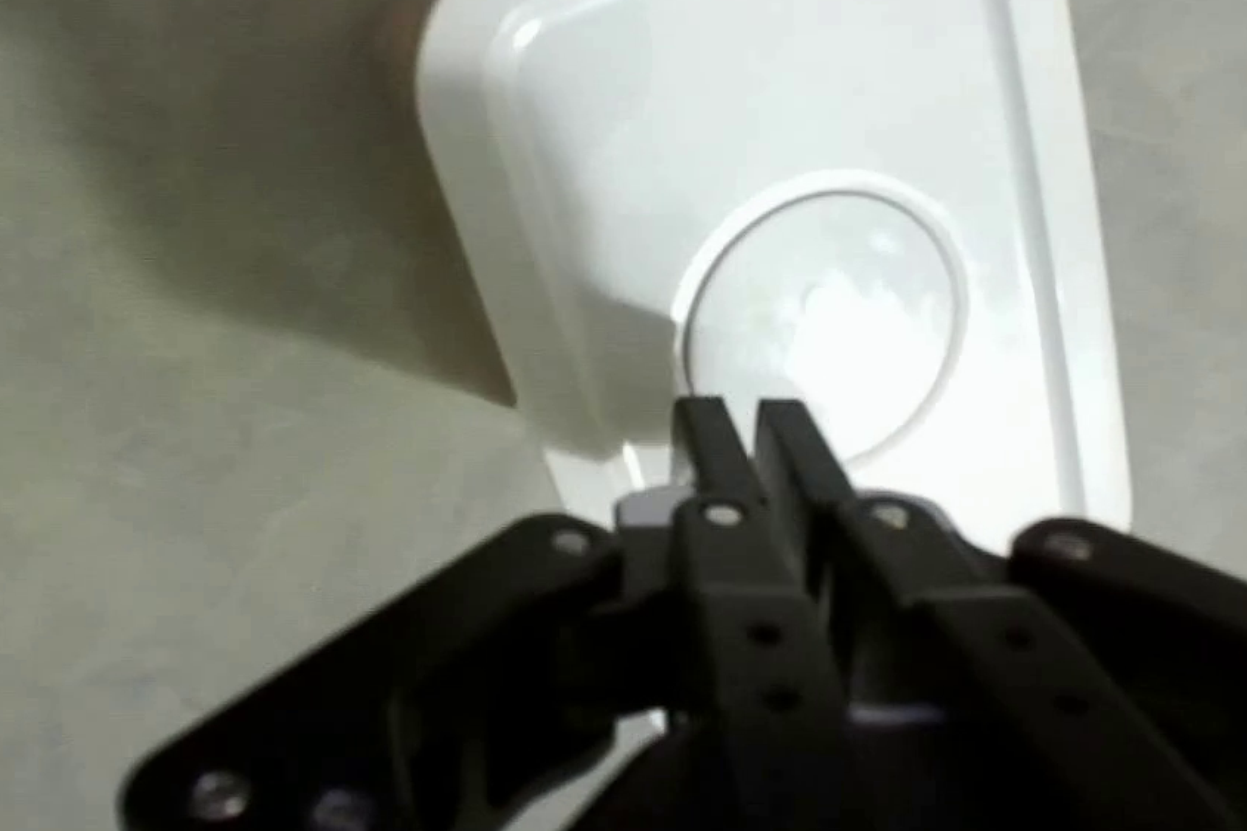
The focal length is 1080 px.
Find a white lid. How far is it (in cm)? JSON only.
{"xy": [751, 95], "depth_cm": 17.4}
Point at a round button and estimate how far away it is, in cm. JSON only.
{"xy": [824, 312], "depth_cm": 18.8}
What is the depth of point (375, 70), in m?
0.315
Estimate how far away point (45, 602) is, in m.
0.346
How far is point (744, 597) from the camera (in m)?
0.104
